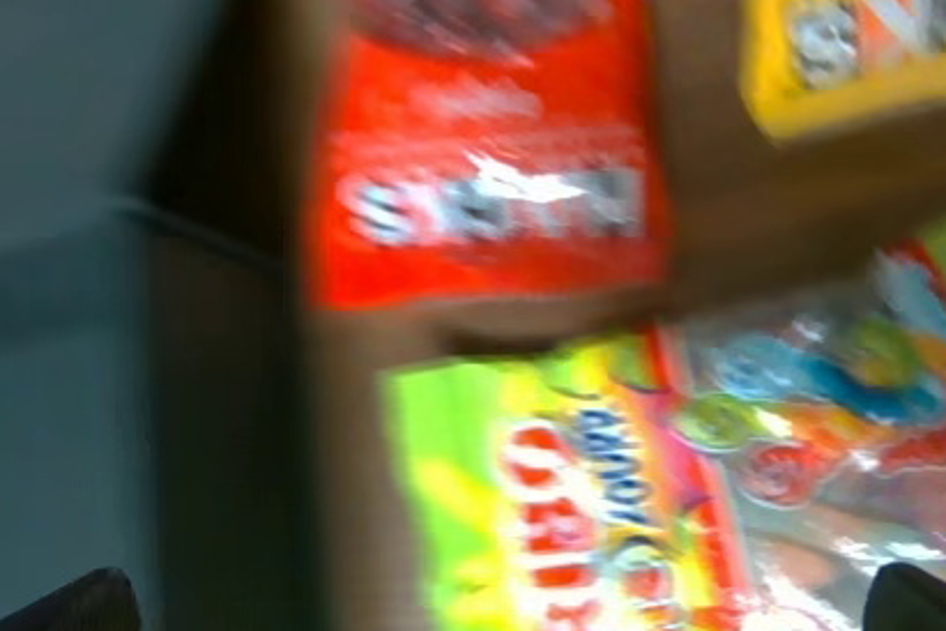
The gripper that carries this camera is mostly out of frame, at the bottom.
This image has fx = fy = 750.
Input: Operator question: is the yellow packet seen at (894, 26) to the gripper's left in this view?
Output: no
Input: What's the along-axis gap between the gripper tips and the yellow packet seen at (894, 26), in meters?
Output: The yellow packet seen at (894, 26) is 0.138 meters ahead.
